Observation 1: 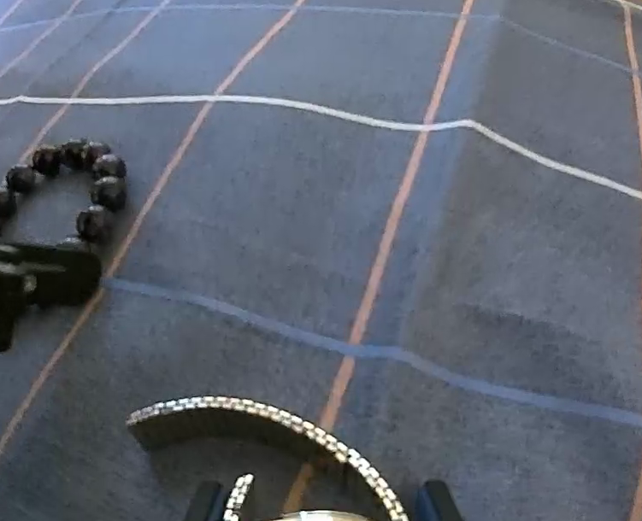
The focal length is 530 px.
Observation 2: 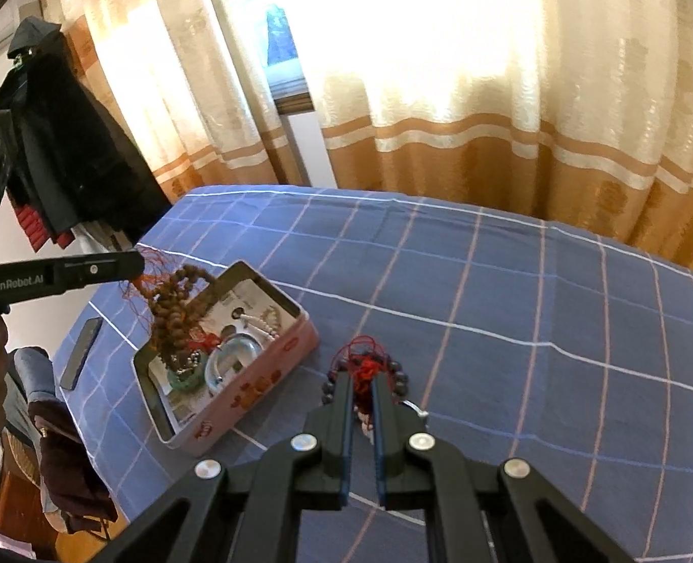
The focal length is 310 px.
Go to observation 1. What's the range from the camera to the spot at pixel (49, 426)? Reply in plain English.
It's about 5.3 inches away.

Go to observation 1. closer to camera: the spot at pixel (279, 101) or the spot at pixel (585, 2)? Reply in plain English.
It looks like the spot at pixel (279, 101) is nearer.

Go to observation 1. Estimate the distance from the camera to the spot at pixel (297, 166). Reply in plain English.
The depth is 7.2 inches.

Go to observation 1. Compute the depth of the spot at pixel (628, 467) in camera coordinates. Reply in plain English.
Its depth is about 4.4 inches.

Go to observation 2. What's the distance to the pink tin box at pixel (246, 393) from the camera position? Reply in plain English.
Maybe 10.8 inches.

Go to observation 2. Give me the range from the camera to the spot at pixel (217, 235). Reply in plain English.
The camera is 20.3 inches from the spot at pixel (217, 235).

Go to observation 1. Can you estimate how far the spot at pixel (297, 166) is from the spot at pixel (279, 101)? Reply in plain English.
They're about 1.7 inches apart.

